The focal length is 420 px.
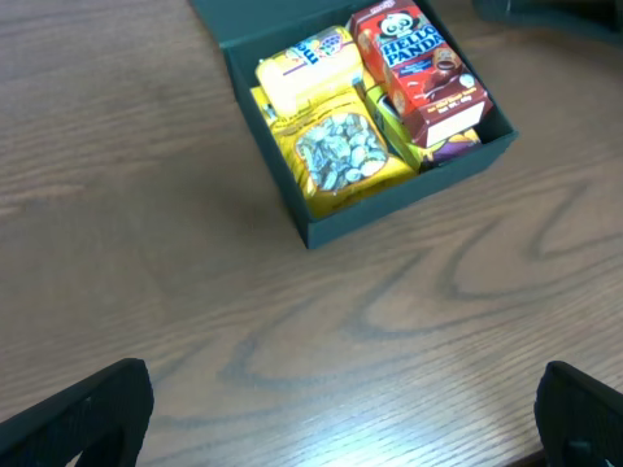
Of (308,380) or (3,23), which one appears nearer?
(308,380)

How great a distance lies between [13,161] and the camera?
0.429 metres

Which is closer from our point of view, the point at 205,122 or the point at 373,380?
the point at 373,380

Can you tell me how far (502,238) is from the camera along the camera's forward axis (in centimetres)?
40.6

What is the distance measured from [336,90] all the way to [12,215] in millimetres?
327

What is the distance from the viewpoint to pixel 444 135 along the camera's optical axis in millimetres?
360

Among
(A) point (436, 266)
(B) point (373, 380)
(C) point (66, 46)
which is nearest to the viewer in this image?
(B) point (373, 380)

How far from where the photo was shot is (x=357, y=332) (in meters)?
0.381

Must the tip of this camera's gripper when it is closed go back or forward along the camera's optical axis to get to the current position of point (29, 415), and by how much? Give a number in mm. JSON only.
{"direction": "back", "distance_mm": 26}

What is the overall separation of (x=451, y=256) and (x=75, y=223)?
1.175ft

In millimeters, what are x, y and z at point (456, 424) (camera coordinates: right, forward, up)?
(127, 359, -168)

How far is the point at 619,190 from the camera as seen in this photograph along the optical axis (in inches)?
16.53

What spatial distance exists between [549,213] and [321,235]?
24.0 centimetres

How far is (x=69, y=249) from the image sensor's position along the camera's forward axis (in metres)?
0.404

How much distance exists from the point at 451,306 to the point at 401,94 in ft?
0.650

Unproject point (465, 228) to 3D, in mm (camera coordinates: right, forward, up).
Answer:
(153, 408, 5)

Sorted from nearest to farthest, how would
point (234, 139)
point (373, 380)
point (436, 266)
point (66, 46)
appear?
point (373, 380) → point (436, 266) → point (234, 139) → point (66, 46)

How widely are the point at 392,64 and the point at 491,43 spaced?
0.630ft

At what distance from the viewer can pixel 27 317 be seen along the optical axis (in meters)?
0.388

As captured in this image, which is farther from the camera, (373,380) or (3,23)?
(3,23)

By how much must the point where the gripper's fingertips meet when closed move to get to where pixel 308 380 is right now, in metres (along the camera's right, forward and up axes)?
(-0.008, 0.276, -0.095)

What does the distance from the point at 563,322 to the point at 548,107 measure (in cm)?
23.5

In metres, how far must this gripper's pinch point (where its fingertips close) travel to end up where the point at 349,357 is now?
0.293

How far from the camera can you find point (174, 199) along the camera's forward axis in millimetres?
417

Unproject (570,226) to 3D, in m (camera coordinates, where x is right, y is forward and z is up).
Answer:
(0.264, 0.409, 0.007)

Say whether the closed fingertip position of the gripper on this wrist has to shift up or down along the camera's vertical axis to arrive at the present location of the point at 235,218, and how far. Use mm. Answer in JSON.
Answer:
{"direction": "up", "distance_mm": 48}

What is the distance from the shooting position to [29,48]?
465mm
